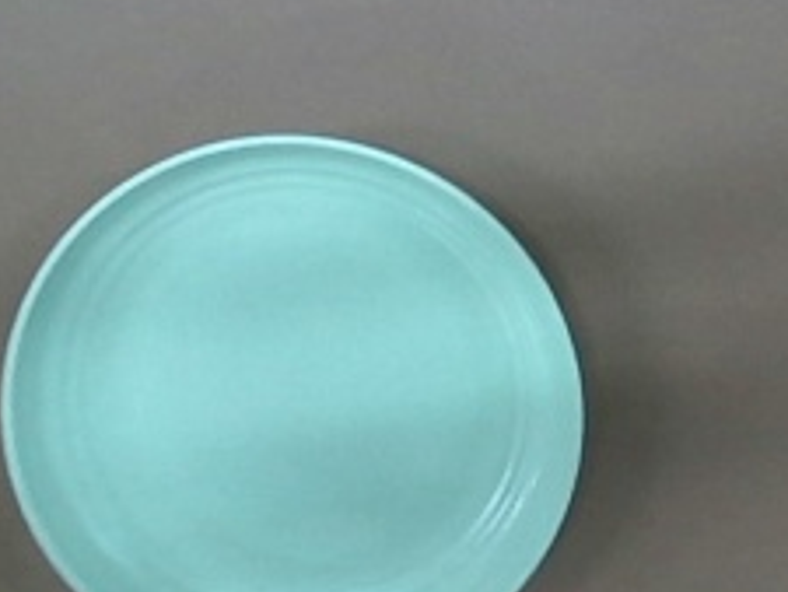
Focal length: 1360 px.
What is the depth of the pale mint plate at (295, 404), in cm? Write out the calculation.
True size ~ 19.8 cm
Edges: (5, 411), (583, 411)
Apparent size = 583 - 5 = 578 px
Depth = focal length * true size / apparent size = 1360 * 19.8 / 578 = 46.6 cm
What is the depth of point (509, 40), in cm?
46.0
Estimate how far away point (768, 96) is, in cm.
46.6
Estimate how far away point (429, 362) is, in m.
0.48
